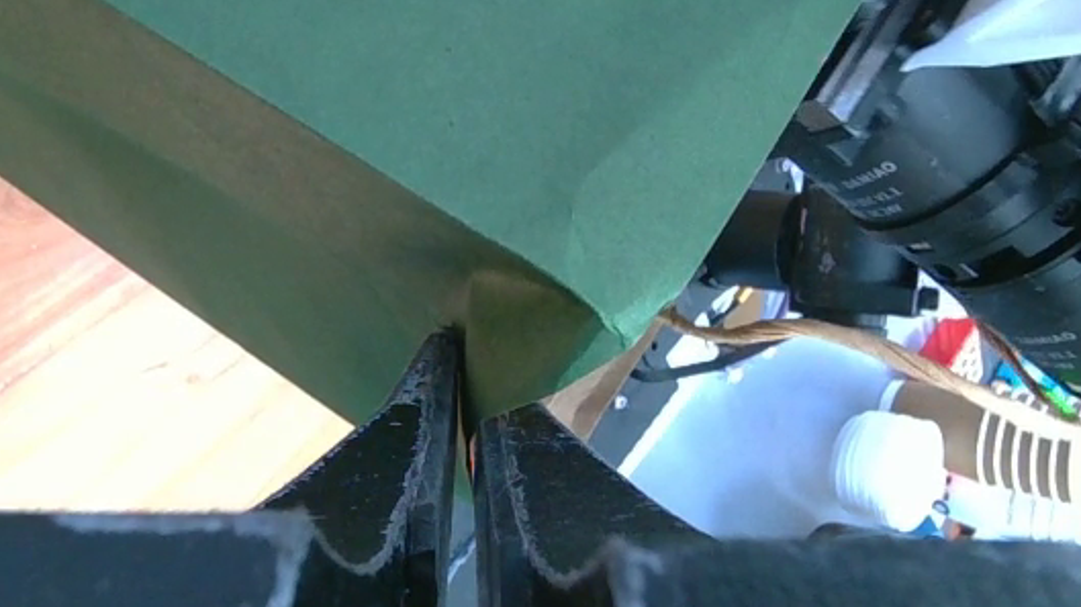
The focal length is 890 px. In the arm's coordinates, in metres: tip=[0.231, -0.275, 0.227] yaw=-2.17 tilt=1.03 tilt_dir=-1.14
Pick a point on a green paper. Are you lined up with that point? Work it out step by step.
Green paper: pixel (377, 13)
Spot straight below the gripper: (61, 259)
Error right in the image: about -0.033 m, after correcting for the viewing angle (in raw pixels, the point is right of the landing spot)
Error up in the image: about 0.049 m
Image right, in the arm's axes = (cos(yaw), sin(yaw)) = (cos(-2.17), sin(-2.17)) = (-0.564, -0.826)
Image up, in the arm's axes = (-sin(yaw), cos(yaw)) = (0.826, -0.564)
Move = error right * image right + error up * image up = -0.033 * (-0.564, -0.826) + 0.049 * (0.826, -0.564) = (0.059, 0.000) m
Target = tip + move = (0.231, -0.275) + (0.059, 0.000) = (0.290, -0.275) m
Distance to move = sqrt(0.059^2 + 0.000^2) = 0.059 m
Lined up (within 0.02 m)? 0.059 >= 0.02, so no
